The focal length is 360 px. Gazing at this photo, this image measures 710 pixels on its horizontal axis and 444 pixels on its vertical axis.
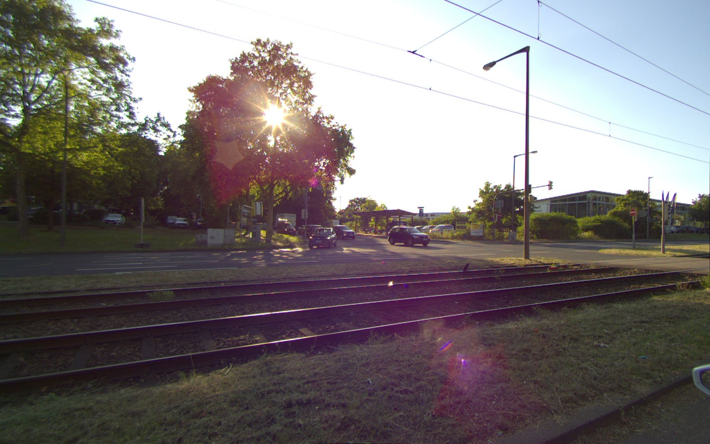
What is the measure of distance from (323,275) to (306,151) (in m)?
27.9

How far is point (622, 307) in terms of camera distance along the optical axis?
6.31m

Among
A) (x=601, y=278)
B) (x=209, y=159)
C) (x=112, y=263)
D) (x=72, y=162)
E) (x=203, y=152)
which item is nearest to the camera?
(x=601, y=278)

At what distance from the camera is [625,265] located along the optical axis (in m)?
14.6

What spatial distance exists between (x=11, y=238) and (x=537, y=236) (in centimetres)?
5141

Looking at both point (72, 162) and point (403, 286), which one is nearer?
point (403, 286)

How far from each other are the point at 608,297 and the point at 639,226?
7069 centimetres

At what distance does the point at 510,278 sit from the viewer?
11525 millimetres

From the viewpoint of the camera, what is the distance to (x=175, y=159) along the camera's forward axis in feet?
148

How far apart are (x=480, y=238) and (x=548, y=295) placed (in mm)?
34527

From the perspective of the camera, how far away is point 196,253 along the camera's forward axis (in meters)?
19.8

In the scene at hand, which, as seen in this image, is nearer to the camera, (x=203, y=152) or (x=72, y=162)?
(x=72, y=162)

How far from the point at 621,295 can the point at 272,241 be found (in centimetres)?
2439

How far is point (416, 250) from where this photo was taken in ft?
77.0

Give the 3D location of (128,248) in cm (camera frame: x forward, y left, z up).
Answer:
(2273, 1429, -145)

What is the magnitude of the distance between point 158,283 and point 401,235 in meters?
24.5

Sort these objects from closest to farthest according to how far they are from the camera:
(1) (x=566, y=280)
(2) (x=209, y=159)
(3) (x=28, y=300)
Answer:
(3) (x=28, y=300)
(1) (x=566, y=280)
(2) (x=209, y=159)

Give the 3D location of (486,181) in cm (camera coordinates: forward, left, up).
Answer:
(4903, -1737, 557)

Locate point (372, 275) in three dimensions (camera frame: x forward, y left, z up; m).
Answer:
(10.88, -0.45, -1.44)

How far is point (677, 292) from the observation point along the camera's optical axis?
793 centimetres

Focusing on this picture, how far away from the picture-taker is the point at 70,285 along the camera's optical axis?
8158 millimetres

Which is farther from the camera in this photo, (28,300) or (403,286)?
(403,286)

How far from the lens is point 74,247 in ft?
70.9
